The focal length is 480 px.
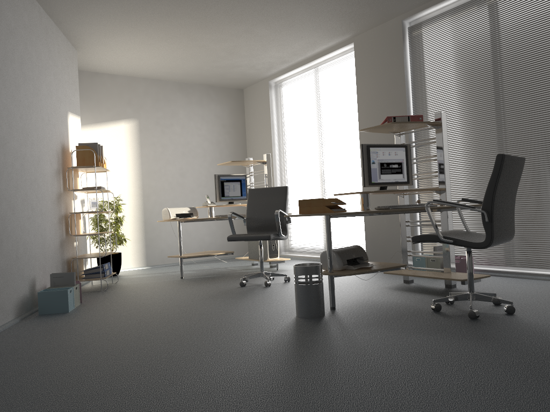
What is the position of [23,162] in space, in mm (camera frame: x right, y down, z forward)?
(-2199, -383, 4162)

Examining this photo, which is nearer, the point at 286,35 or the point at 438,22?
the point at 438,22

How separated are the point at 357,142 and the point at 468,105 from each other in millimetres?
1635

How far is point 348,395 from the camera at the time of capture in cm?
194

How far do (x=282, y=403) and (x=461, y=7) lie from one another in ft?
15.4

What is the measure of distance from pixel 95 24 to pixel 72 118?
116 cm

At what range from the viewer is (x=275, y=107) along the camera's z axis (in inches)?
313

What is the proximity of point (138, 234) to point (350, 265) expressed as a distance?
4.55 meters

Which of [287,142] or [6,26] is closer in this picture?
[6,26]

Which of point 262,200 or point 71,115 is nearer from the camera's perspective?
point 262,200

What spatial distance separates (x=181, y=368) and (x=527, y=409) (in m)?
1.55

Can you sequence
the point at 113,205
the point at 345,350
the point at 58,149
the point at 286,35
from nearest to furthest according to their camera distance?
the point at 345,350, the point at 58,149, the point at 286,35, the point at 113,205

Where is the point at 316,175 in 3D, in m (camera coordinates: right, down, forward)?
(0.61, -0.45, 7.09)

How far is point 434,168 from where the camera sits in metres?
5.38

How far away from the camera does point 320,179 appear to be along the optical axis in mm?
7160

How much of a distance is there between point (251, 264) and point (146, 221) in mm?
1798

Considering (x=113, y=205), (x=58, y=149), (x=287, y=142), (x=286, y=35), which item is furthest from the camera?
(x=287, y=142)

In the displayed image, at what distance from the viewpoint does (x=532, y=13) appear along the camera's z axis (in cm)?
443

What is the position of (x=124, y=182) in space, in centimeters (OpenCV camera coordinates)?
(-230, -36, 727)

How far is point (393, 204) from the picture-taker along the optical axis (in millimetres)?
5807

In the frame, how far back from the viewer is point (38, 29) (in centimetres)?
474

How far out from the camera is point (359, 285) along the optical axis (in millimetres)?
4626

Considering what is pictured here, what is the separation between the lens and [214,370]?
2348 mm
